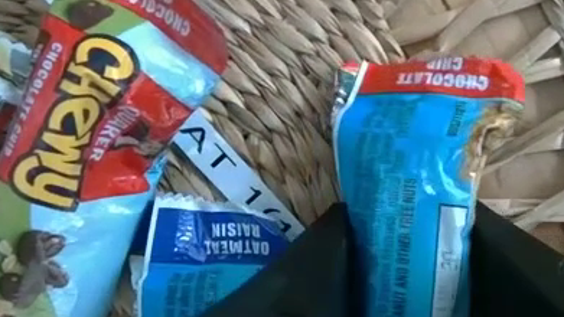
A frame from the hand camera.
What is the depth value of the point at x=540, y=139? Reply in plain English. Answer: In camera coordinates, the point at x=540, y=139 has a depth of 3.9 inches.
What depth would a depth sensor at the camera report for the point at x=68, y=235? Reply in plain English. Answer: The point at x=68, y=235 sits 4.0 inches from the camera.
Let me know the depth of the red-topped Chewy bar near x=80, y=131. Reply in plain English. Answer: The camera is separated from the red-topped Chewy bar near x=80, y=131 by 3.9 inches.
distance from camera to the point at x=69, y=39? Reply in plain English. Answer: The depth at the point at x=69, y=39 is 3.8 inches.
is the point at x=390, y=311 further away than 2 inches from cam
Reply YES or NO. Answer: YES
